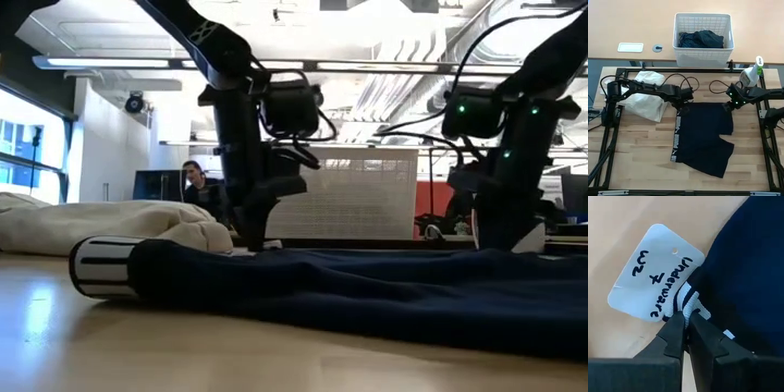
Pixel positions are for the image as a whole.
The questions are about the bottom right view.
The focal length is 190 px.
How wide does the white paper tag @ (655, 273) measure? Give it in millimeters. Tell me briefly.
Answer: Width-wise, the white paper tag @ (655, 273) comes in at 34 mm.
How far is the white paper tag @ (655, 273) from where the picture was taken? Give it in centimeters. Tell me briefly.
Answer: The white paper tag @ (655, 273) lies at roughly 10.9 cm from the camera.
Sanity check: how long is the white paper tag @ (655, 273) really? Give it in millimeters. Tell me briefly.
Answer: The length of the white paper tag @ (655, 273) is about 54 mm.
